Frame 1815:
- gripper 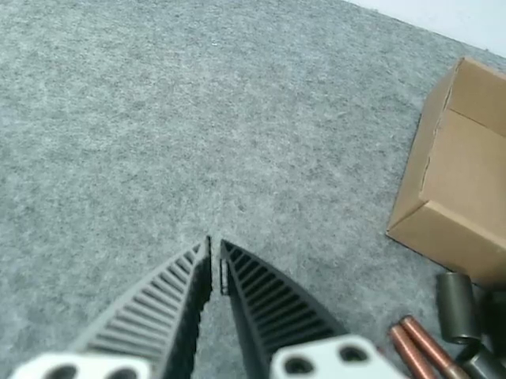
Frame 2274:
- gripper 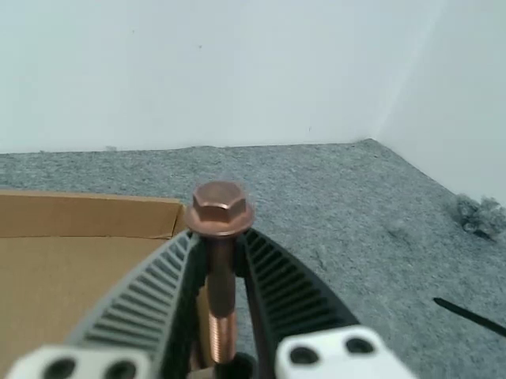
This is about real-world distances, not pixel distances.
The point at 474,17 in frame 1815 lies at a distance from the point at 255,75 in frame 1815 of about 281 millimetres.
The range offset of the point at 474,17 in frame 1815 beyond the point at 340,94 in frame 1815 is 79 millimetres.
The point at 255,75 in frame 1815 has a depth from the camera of 317 millimetres.
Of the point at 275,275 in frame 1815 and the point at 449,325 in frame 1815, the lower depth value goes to the point at 275,275 in frame 1815.
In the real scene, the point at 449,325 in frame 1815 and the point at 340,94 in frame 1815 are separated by 204 millimetres, point to point.
